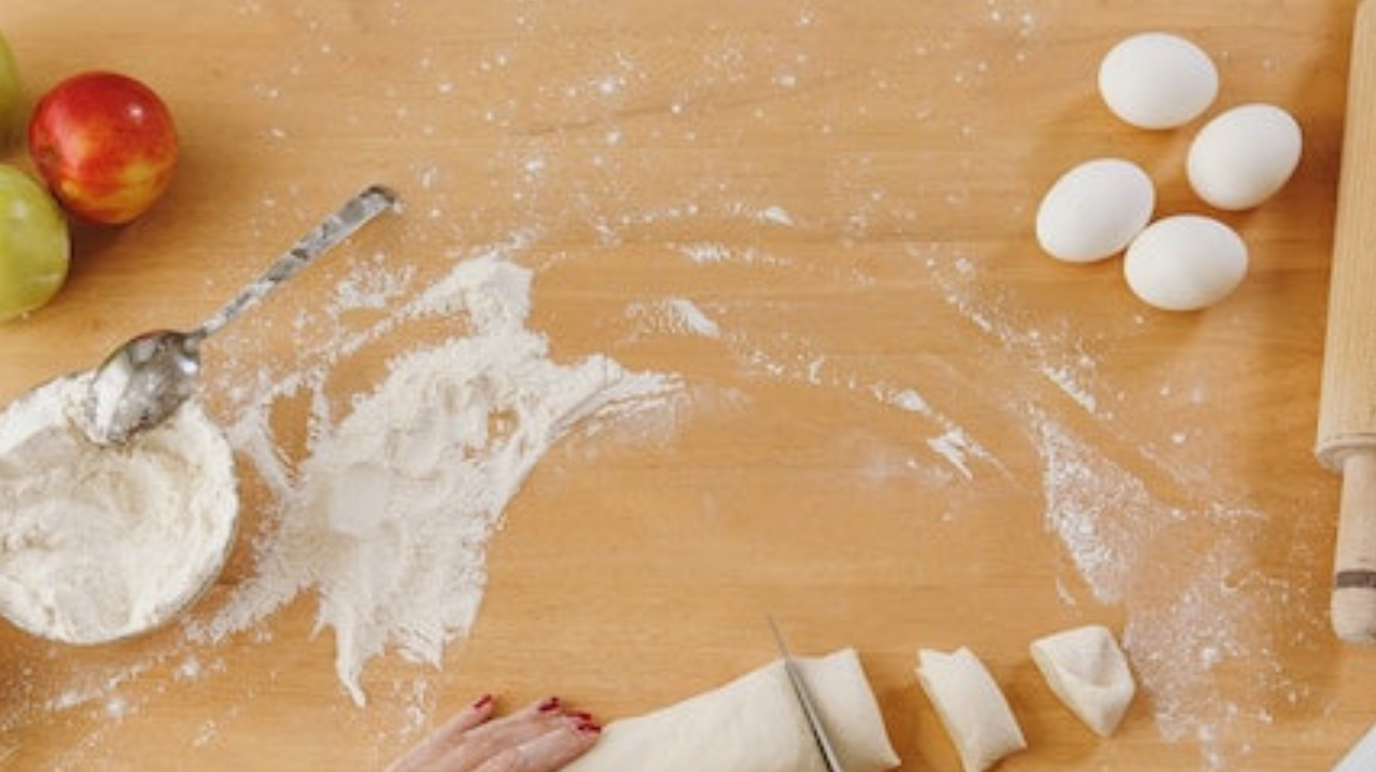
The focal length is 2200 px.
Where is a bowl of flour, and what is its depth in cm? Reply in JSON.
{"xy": [95, 518], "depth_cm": 99.6}
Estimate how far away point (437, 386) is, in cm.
102.4
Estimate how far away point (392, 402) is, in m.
1.026
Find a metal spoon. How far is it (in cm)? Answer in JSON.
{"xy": [179, 353], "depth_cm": 98.9}
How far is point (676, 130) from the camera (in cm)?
104.4
